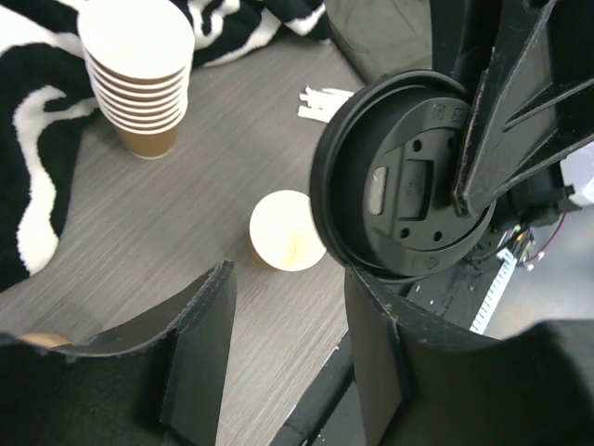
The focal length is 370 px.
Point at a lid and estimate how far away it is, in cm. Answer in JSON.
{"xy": [386, 218], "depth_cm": 13.7}
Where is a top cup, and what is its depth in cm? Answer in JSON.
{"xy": [143, 39], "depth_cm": 29.9}
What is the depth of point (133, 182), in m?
0.443
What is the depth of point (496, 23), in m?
0.158
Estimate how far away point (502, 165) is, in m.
0.145
